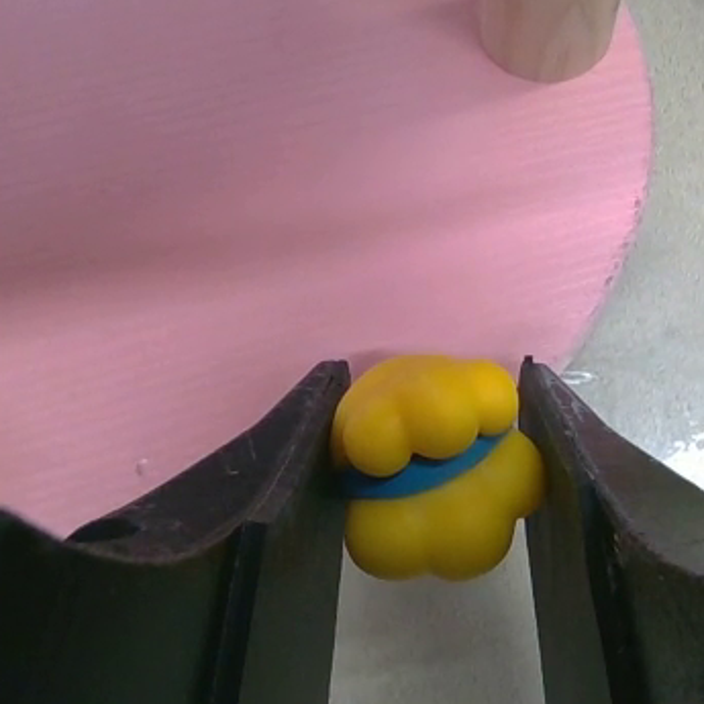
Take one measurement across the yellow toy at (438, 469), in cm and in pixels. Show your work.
Physical span ~ 3.0 cm
Opposite edges: (421, 356), (455, 578)
Span in pixels = sqrt((455 - 421)**2 + (578 - 356)**2) = 225 px
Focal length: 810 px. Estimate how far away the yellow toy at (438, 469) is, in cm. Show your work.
Distance = focal length * physical span / span in pixels = 810 * 3.0 / 225 = 10.8 cm
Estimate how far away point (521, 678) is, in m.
0.161
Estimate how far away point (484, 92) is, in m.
0.178
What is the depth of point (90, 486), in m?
0.150
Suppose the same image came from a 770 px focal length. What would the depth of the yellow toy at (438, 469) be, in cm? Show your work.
Distance = focal length * physical span / span in pixels = 770 * 3.0 / 225 = 10.3 cm
